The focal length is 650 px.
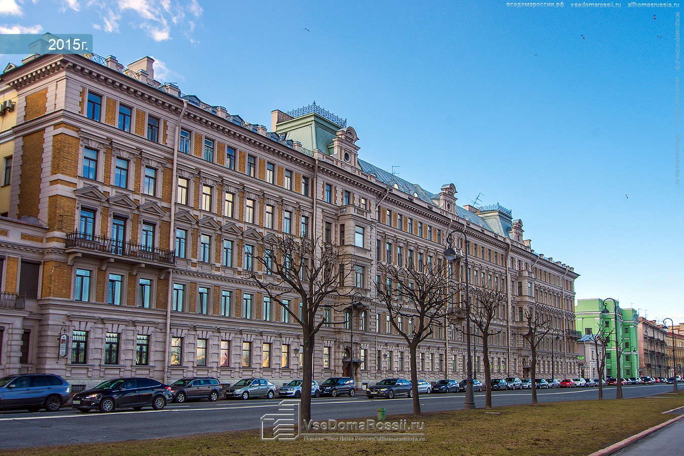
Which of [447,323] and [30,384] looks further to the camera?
[447,323]

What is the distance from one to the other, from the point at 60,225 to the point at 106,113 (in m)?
7.75

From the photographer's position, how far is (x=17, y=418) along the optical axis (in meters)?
24.0

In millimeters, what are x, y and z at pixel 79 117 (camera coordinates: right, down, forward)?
(-15297, -6446, 37969)

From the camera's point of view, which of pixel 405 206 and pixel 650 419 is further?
pixel 405 206

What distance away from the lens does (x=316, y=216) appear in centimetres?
5525

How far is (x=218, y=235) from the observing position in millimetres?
46281

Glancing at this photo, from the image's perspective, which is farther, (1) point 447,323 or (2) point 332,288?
(1) point 447,323

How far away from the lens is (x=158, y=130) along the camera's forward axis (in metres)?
43.1

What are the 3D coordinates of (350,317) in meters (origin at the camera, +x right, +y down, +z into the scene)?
(0.72, 7.78, 56.41)

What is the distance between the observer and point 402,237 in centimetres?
6694

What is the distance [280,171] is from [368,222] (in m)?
11.4

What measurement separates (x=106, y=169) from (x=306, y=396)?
25.1m

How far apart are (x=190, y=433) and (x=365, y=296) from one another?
3972 centimetres

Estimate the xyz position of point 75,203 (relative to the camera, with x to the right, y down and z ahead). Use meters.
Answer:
(-15.25, -1.38, 37.28)

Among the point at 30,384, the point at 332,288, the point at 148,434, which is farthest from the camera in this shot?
the point at 332,288

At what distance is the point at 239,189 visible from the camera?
48.3 meters

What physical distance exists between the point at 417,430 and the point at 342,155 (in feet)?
137

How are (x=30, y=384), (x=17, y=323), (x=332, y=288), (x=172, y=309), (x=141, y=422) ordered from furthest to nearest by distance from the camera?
(x=332, y=288) → (x=172, y=309) → (x=17, y=323) → (x=30, y=384) → (x=141, y=422)

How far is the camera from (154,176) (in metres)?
42.6

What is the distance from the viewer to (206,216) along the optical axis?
45.5m

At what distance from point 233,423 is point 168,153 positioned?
24.8 m

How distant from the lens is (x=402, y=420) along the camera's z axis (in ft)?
75.4
